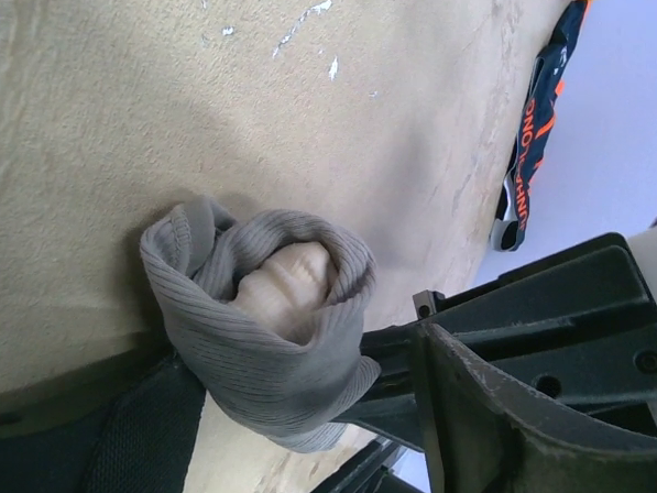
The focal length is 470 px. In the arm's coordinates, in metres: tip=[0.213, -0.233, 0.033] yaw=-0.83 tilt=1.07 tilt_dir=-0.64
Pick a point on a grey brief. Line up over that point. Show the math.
Grey brief: at (256, 338)
Going straight down, the gripper lands at: (320, 334)
Gap right in the image: about -0.033 m
Gap up in the image: about 0.033 m
Image right, in the arm's axes = (cos(yaw), sin(yaw)) = (cos(-0.83), sin(-0.83)) = (0.675, -0.738)
Image up, in the arm's axes = (-sin(yaw), cos(yaw)) = (0.738, 0.675)
Move = gap right * image right + gap up * image up = -0.033 * (0.675, -0.738) + 0.033 * (0.738, 0.675) = (0.002, 0.047) m
Target = tip + move = (0.213, -0.233) + (0.002, 0.047) = (0.215, -0.186) m
Distance to move = sqrt(0.002^2 + 0.047^2) = 0.047 m
Lined up to begin with (within 0.02 m)? 0.047 >= 0.02, so no
